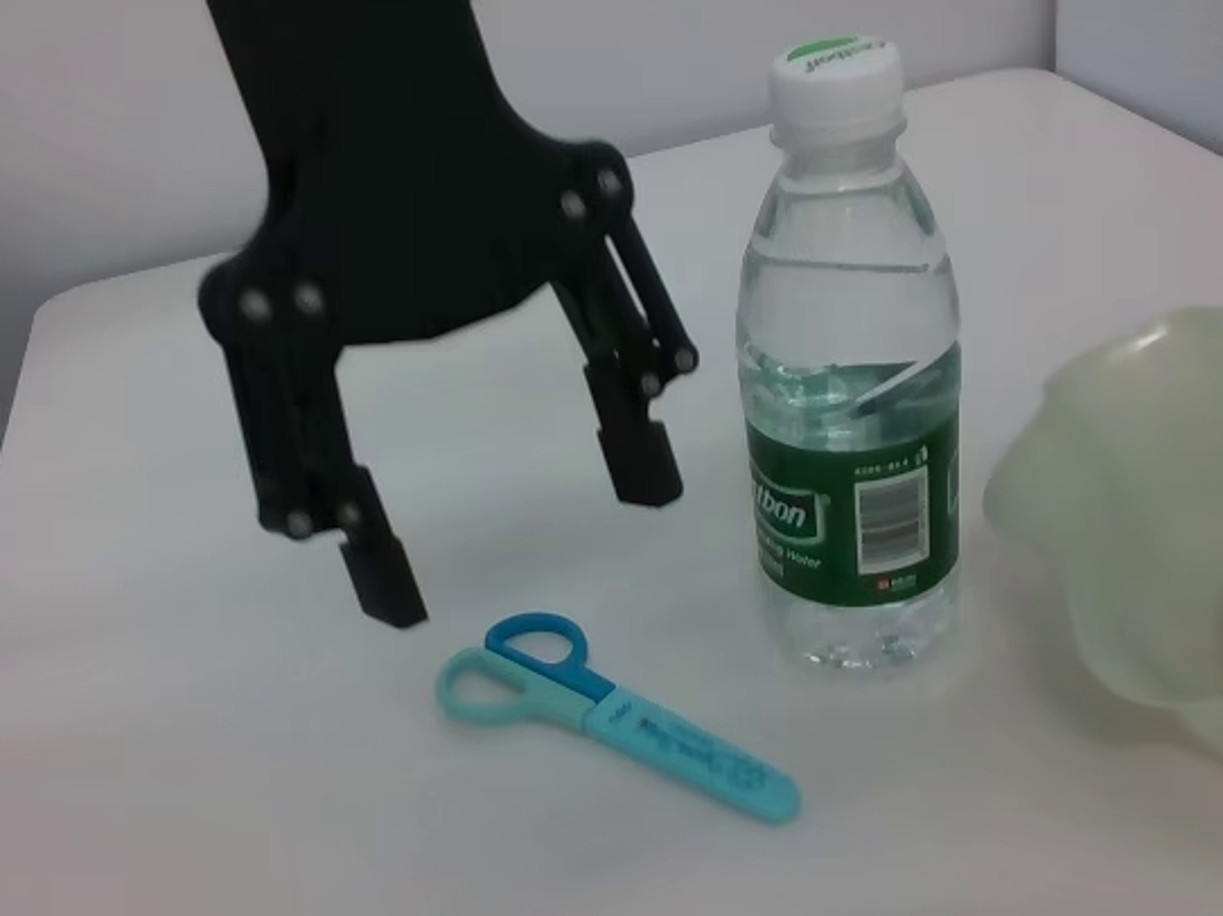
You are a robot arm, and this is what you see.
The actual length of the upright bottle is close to 17.9 centimeters.
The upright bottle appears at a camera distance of 35.3 centimeters.
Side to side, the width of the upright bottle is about 5.8 centimeters.
